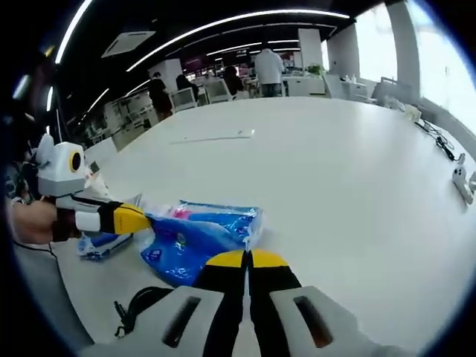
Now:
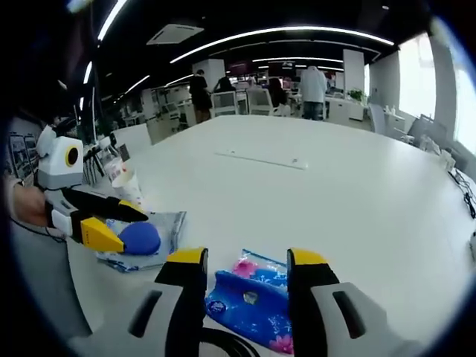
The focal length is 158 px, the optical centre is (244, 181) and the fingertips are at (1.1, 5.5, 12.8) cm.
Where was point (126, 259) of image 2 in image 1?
[100, 247]
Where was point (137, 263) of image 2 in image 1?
[107, 247]
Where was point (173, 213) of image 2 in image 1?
[133, 198]
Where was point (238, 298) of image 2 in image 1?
[172, 241]
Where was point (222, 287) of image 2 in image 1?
[159, 233]
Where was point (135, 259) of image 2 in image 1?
[107, 245]
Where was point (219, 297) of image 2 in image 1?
[156, 245]
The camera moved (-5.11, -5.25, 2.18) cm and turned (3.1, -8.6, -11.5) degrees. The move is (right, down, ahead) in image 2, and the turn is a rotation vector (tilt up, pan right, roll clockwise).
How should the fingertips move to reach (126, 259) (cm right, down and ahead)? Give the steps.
Match in image 1: (100, 247)
Lens distortion: too large to triangulate
Estimated depth ≈ 18.7 cm
Right of the camera ≈ -20.2 cm
Down from the camera ≈ 13.4 cm
From the fingertips = (right, down, depth) − fingertips = (-20.2, 13.4, 18.7) − (1.1, 5.5, 12.8) = (-21.3, 7.9, 5.9) cm
Would the fingertips close on that exact spot? no
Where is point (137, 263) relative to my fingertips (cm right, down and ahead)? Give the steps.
Match in image 1: (107, 247)
Lens distortion: too large to triangulate
Estimated depth ≈ 18.2 cm
Right of the camera ≈ -17.2 cm
Down from the camera ≈ 13.2 cm
From the fingertips = (right, down, depth) − fingertips = (-17.2, 13.2, 18.2) − (1.1, 5.5, 12.8) = (-18.3, 7.7, 5.4) cm
Would the fingertips close on that exact spot? no
